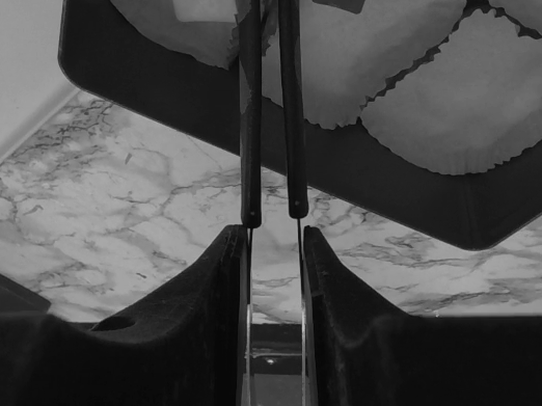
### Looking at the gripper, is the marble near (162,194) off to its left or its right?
Left

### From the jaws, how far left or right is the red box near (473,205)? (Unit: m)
Right by 0.096 meters

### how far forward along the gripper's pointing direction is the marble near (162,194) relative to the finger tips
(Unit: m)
0.112 meters

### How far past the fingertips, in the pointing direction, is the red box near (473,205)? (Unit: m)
0.052 meters

